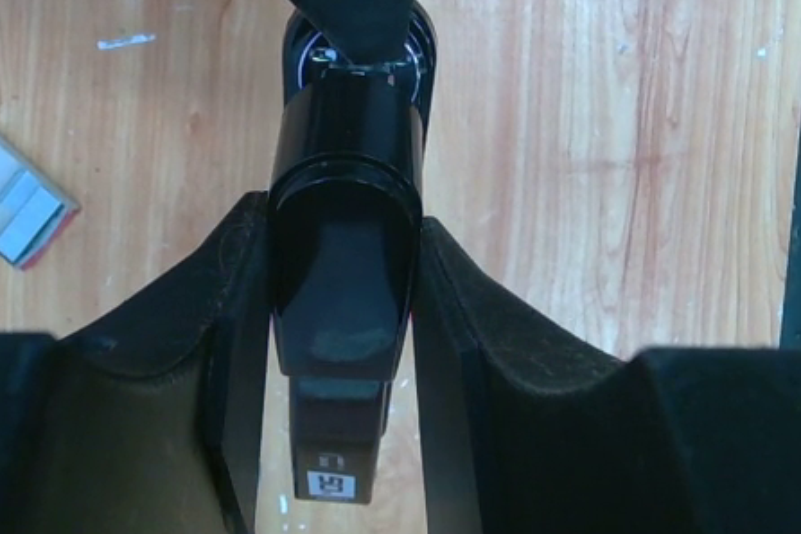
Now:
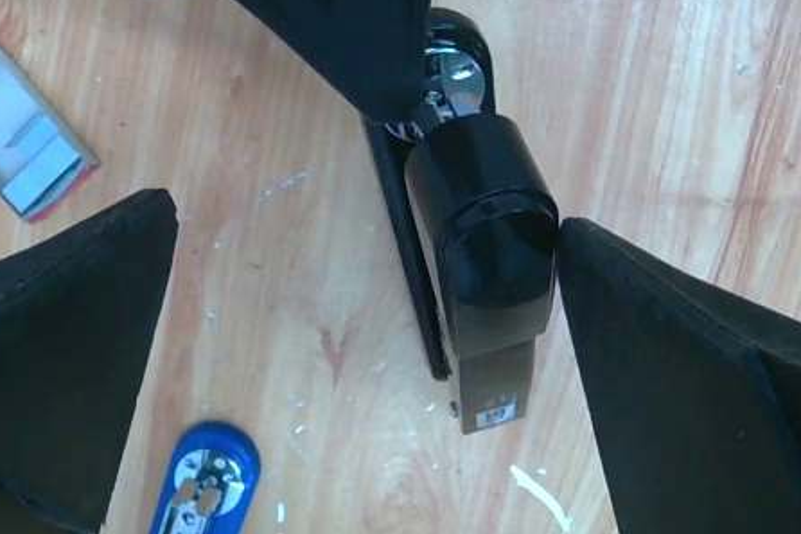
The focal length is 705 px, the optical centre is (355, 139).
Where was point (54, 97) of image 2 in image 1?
[33, 155]
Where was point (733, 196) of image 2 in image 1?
[633, 157]
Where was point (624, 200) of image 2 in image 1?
[542, 174]
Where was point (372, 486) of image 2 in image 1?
hidden
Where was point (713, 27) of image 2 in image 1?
[593, 18]
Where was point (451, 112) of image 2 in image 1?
moved
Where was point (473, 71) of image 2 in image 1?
moved
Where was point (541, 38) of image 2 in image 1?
[451, 46]
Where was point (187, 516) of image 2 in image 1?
hidden
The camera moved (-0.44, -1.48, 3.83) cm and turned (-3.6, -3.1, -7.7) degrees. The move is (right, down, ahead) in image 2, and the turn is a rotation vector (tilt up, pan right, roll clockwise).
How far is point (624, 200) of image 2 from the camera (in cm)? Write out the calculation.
Same point in image 1: (542, 174)
Lens distortion: small
With the camera's turn undone = (542, 174) rotated by (3.6, 3.1, 7.7) degrees = (579, 158)
Disparity in x = 579 - 624 = -45 px
Pixels from centre = 579 - 355 = 224 px
Depth = (focal length * move right - pixels from centre * move ahead) / disparity = (705 * (-0.44) - 224 * 3.83) / (-45) = (-310.2 - 857.92) / (-45) = -1168.12 / (-45) = 26.0 cm
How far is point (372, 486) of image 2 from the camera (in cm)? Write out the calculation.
Same point in image 1: hidden, so can't triangulate
Depth ≈ 28.5 cm
